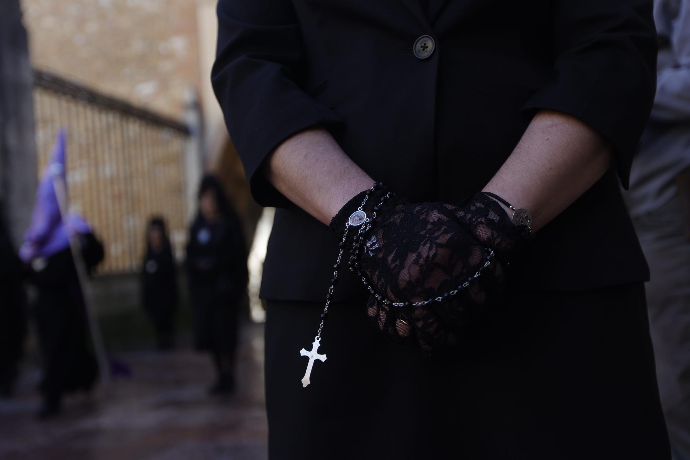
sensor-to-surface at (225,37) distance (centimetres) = 109
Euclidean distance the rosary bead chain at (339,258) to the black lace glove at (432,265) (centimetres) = 12
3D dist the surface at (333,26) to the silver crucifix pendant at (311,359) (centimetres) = 35
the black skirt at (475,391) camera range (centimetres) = 98
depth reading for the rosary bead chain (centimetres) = 98
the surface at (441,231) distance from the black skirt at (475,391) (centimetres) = 18
